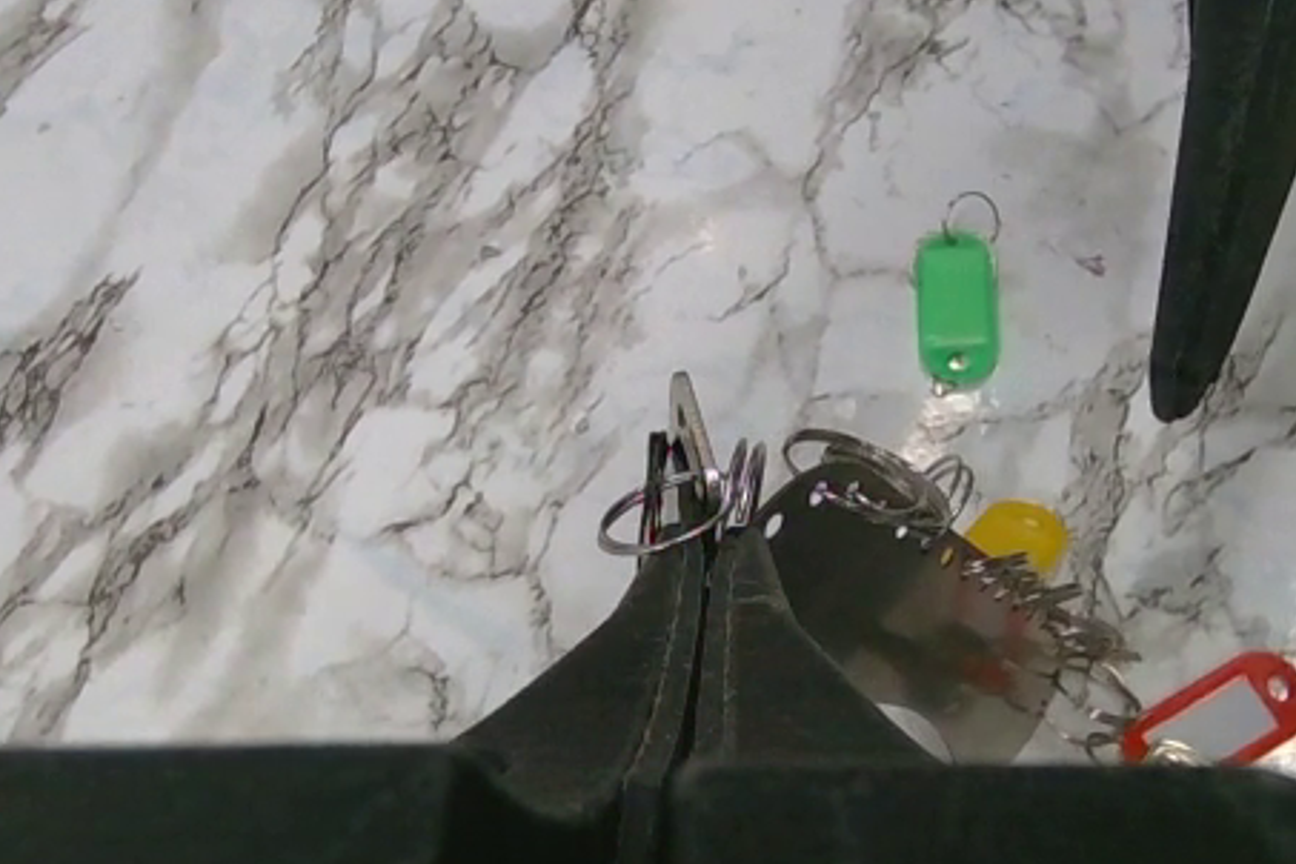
**In a left-to-right scan of the image, is the green key at 959,287 met after or before the midpoint?**
after

**Going to the yellow key at 1017,527 after the red-tagged key at 1237,713, would the gripper head right or left?**
left

**Setting something down next to the red-tagged key at 1237,713 but not between the red-tagged key at 1237,713 and the green key at 959,287, which side of the red-tagged key at 1237,713 should it go, left or right?**
right

